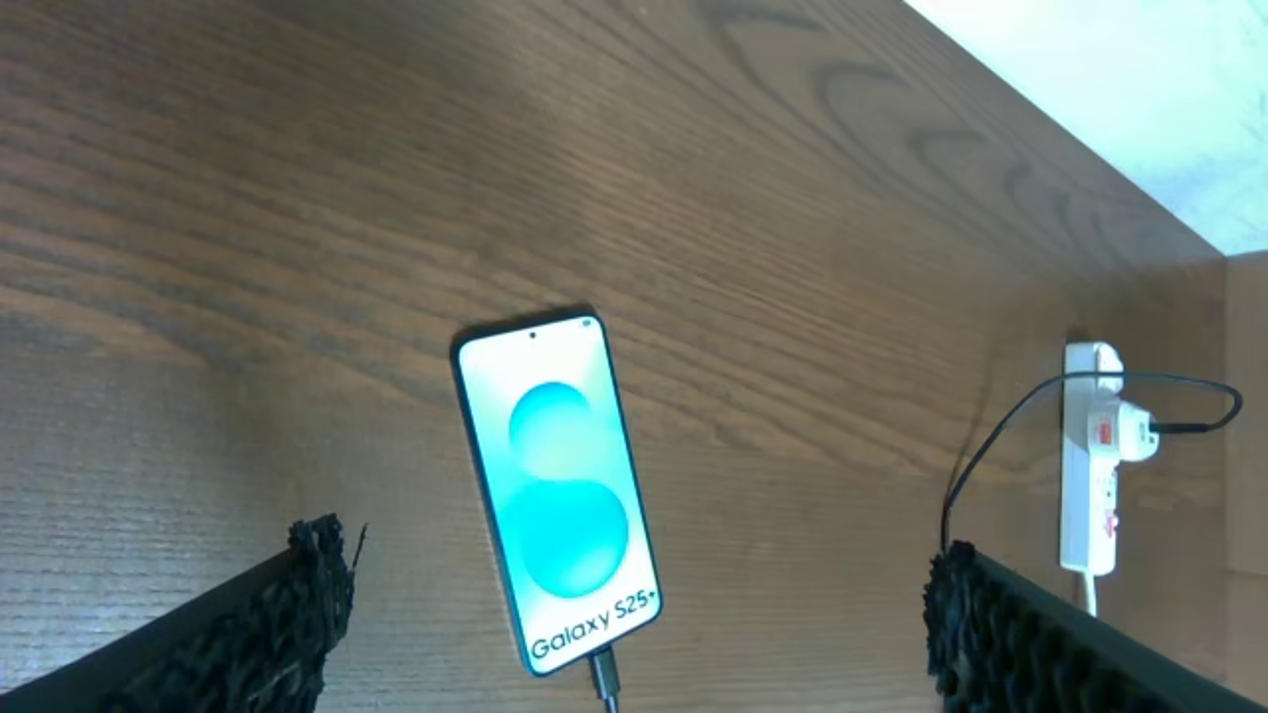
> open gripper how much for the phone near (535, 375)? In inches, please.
2.9 inches.
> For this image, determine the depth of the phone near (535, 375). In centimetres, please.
29.3 centimetres.
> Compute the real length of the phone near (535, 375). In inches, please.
6.2 inches.
